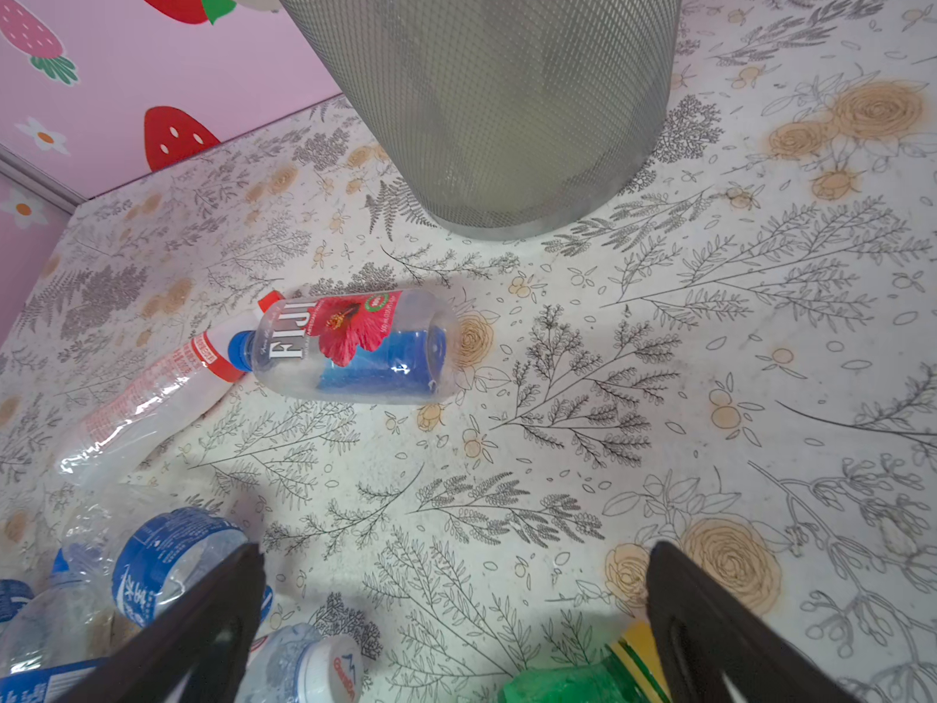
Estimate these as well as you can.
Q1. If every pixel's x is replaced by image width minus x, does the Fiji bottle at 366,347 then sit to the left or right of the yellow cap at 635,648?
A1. right

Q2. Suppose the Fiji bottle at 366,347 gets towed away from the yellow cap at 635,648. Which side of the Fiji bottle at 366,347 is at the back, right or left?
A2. right

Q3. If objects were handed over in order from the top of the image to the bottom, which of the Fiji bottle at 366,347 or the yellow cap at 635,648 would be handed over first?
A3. the Fiji bottle

